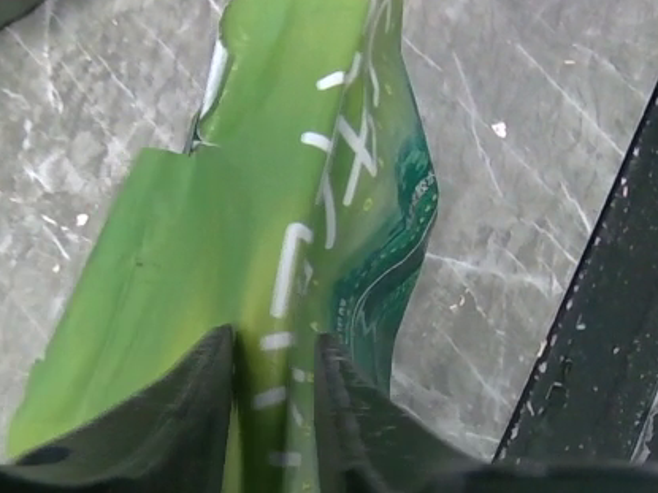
Estimate the distance from the camera to the point at column 325, row 143. Measure in inches.

5.9

Depth to the point at column 16, row 80, please. Measure in inches.

13.9

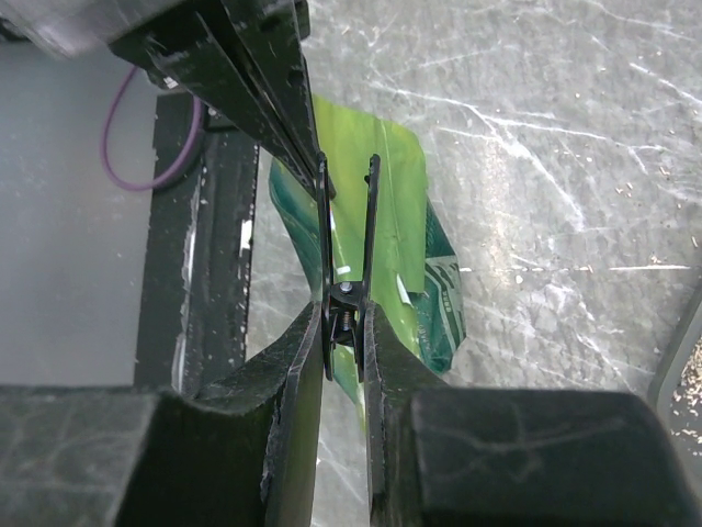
Estimate the distance from the camera to the point at column 340, row 474. Measure in inches.

15.0

Depth to the point at column 395, row 244, please. Measure in inches.

10.9

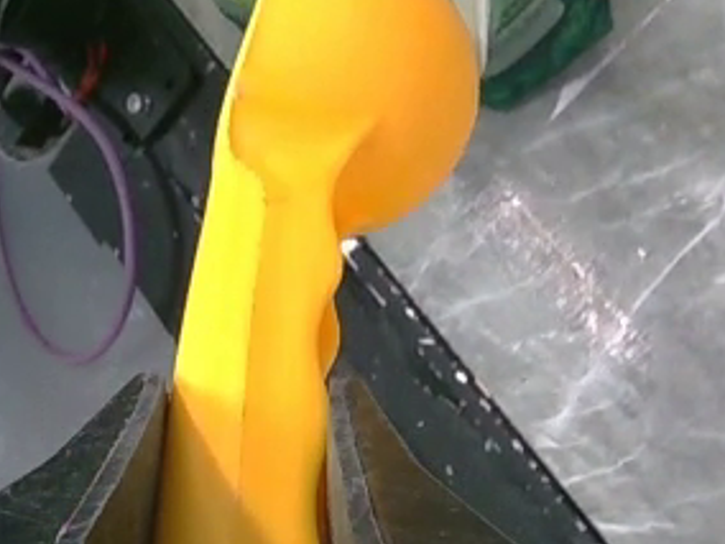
Estimate the distance from the camera to the point at column 251, row 113. Measure in inches.

6.7

Depth to the point at column 501, row 363, please. Measure in inches.

17.6

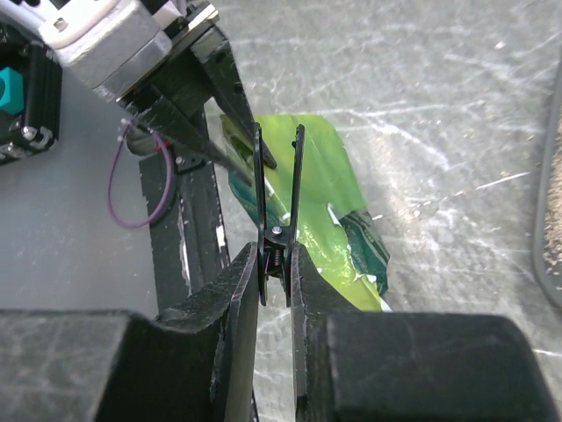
Estimate the distance from the camera to the point at column 520, row 255. Measure in inches.

15.2

Depth to the point at column 248, row 283, please. Measure in inches.

3.9

